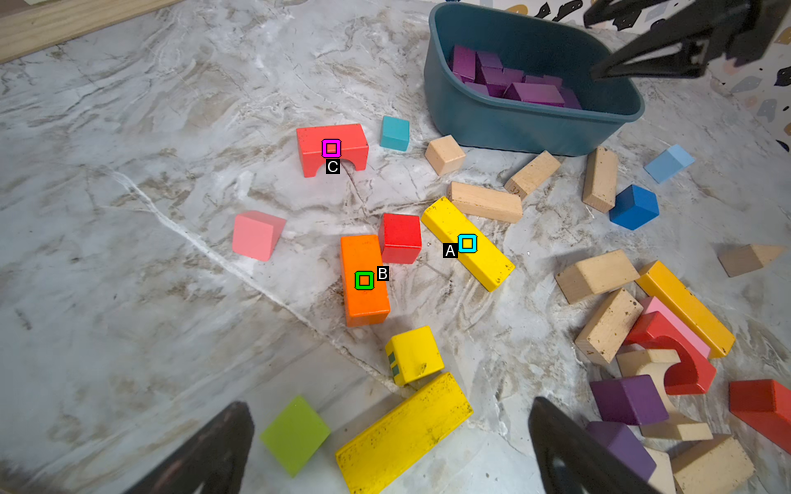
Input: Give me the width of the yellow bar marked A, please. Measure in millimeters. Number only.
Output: 31
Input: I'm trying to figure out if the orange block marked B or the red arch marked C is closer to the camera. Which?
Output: orange block
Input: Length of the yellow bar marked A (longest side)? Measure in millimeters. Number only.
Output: 85
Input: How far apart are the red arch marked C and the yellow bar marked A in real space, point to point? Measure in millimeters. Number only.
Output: 137
